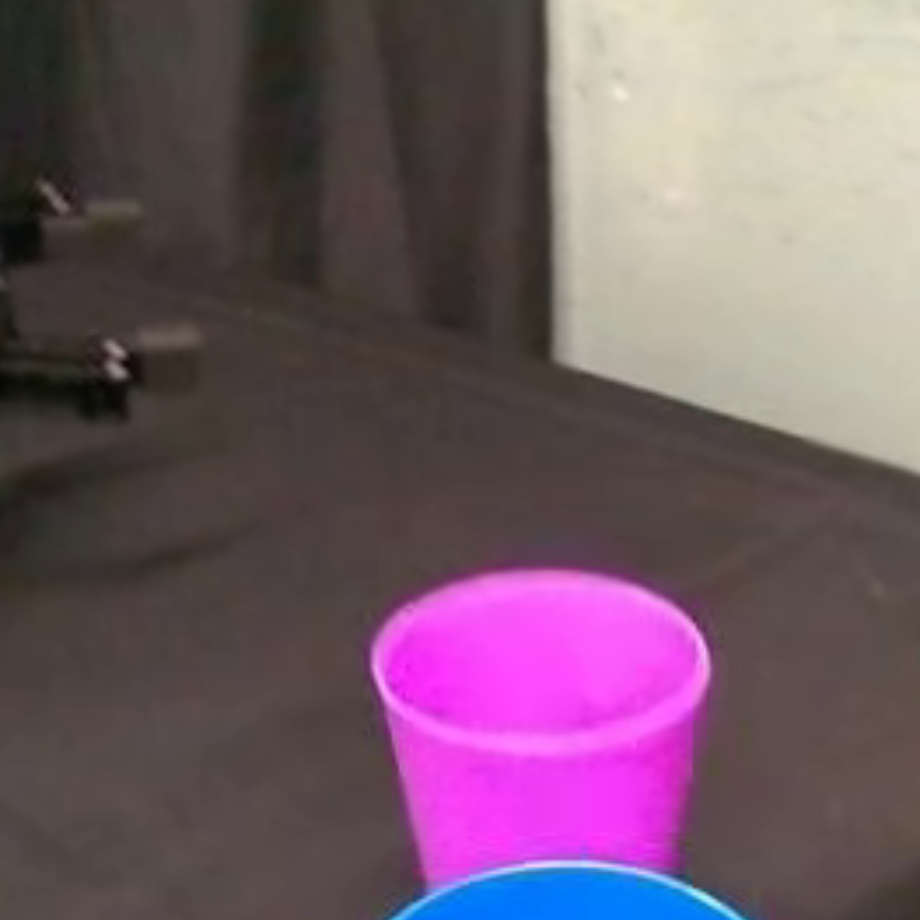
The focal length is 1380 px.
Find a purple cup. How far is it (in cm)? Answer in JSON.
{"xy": [543, 694], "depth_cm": 30.0}
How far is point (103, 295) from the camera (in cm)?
79.8
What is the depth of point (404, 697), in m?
0.27
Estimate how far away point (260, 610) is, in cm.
45.6
